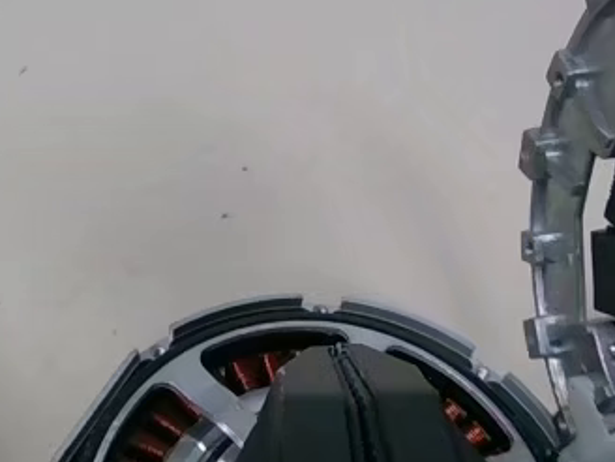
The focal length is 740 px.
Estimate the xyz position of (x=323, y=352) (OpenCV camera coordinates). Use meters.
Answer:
(0.002, 0.015, 0.092)

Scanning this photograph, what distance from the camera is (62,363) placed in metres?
0.17

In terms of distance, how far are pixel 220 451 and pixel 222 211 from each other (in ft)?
0.32

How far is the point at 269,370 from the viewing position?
0.13m

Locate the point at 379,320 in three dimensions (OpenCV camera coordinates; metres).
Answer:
(0.013, 0.017, 0.140)

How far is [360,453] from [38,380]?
0.12 m

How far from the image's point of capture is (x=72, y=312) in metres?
0.18

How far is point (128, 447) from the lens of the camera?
123 millimetres

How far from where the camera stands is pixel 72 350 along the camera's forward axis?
0.17 m

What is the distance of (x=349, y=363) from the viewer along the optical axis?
88 mm

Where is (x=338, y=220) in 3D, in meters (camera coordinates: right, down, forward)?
(0.009, -0.003, 0.213)

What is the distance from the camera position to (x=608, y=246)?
0.12 metres

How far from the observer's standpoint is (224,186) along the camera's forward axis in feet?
0.72

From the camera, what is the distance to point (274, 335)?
5.35 inches
